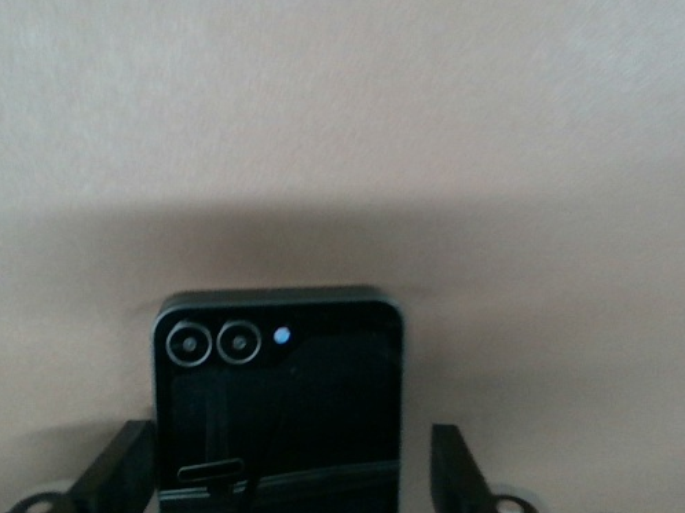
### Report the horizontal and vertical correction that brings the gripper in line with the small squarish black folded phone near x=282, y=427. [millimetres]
2 left, 11 up

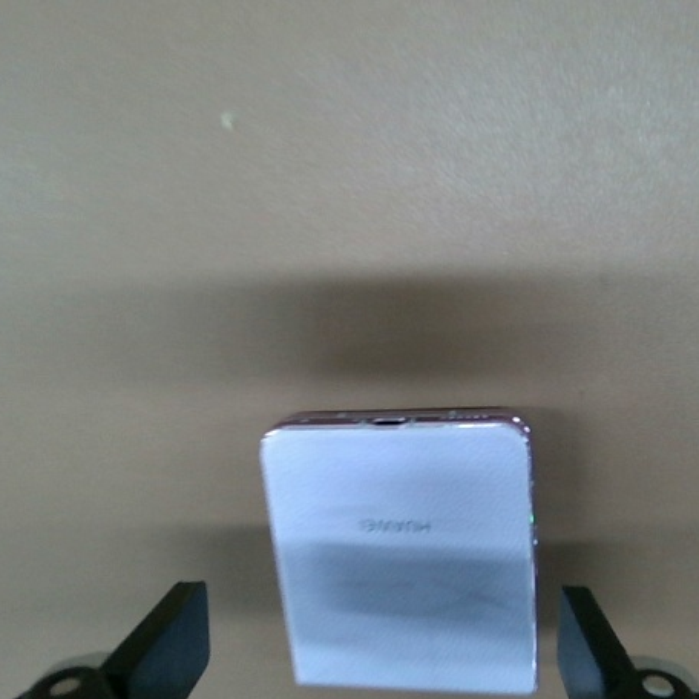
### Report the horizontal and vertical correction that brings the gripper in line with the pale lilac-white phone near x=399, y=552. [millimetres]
4 right, 11 up

